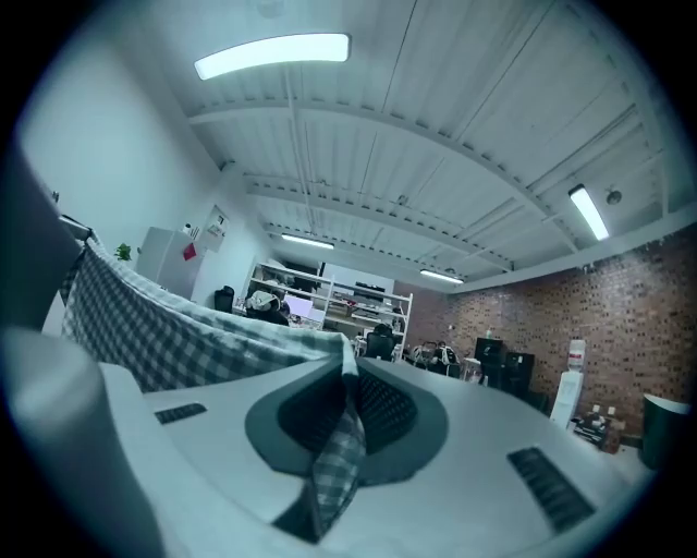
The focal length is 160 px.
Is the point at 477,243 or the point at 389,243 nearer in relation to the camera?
the point at 477,243

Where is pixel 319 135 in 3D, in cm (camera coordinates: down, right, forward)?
(-153.7, -34.7, 142.0)

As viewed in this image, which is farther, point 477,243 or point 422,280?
point 422,280

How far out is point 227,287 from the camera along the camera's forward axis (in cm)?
235.5

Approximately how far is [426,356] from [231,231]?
19.092 ft

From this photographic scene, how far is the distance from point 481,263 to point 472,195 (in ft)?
7.122

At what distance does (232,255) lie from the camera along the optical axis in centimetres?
248.5

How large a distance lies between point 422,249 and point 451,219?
122.0cm

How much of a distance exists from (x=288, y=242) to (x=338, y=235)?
1503 mm

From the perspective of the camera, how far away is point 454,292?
4.337 metres

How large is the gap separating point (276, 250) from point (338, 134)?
367.3 centimetres

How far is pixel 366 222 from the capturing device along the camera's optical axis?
2967 millimetres

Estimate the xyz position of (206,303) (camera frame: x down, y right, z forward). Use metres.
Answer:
(0.410, -2.256, 2.016)

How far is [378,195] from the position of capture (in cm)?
218.4

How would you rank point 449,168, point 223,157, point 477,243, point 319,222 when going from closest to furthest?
point 449,168 < point 223,157 < point 477,243 < point 319,222

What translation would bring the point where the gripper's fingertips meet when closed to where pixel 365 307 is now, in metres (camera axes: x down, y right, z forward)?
(0.649, 0.322, 3.552)

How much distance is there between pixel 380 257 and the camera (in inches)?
158.27

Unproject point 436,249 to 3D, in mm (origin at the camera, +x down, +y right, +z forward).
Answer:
(-605, 1816, 3238)

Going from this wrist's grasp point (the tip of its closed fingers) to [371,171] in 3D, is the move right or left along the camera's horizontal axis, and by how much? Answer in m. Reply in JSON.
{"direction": "right", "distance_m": 0.257}

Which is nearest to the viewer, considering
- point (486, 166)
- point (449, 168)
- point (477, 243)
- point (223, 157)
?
point (486, 166)

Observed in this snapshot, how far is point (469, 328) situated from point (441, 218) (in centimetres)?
304.5

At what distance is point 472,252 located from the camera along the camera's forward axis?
2607 millimetres

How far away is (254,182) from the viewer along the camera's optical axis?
7.630 feet

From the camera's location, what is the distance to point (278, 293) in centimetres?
364.0

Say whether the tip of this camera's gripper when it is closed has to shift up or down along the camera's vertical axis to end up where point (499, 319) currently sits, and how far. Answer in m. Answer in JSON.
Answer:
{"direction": "down", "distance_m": 0.877}

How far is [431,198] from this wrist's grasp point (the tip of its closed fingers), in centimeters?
243.2
